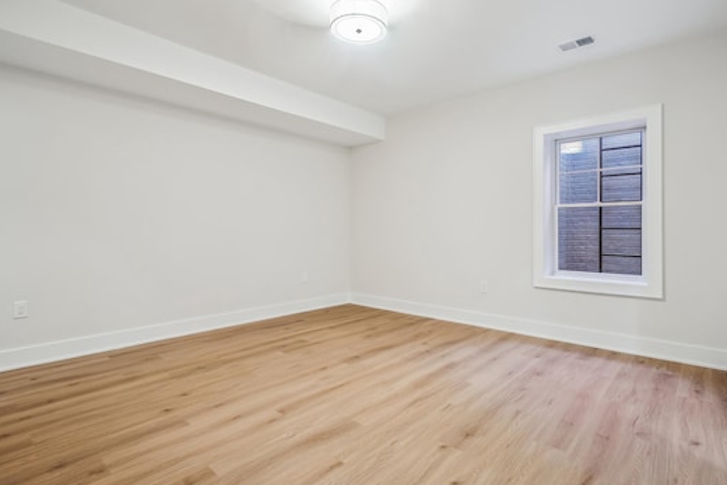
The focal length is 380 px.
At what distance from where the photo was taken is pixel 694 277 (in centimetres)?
287

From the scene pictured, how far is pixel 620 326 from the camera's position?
10.5ft

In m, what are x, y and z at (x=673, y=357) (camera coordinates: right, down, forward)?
(2.47, 0.91, 2.96)

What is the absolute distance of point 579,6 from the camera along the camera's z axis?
2455 millimetres

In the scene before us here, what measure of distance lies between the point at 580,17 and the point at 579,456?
2.78 m

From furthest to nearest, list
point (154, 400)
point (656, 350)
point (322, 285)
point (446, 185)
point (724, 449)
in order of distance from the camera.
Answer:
point (322, 285) > point (446, 185) > point (656, 350) > point (154, 400) > point (724, 449)

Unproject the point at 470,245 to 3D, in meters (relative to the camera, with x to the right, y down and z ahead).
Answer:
(1.21, 0.03, 4.21)

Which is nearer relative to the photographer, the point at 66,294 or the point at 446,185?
the point at 66,294

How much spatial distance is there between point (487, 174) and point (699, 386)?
8.15ft

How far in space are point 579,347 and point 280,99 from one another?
12.1 ft

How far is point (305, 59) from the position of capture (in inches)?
130

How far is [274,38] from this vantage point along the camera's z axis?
9.66 feet

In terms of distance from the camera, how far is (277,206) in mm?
4687

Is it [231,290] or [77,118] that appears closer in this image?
[77,118]

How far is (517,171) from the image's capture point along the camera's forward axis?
12.5 feet

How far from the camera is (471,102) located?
413cm

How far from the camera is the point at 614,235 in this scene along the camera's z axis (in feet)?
11.5

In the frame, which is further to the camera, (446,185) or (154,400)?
(446,185)

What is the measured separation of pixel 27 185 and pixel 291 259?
2.59 metres

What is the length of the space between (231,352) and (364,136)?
3.00 m

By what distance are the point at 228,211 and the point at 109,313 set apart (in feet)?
4.81

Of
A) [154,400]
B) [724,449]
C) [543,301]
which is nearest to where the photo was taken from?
[724,449]

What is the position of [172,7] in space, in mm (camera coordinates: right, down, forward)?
(-1307, -1615, 2576)
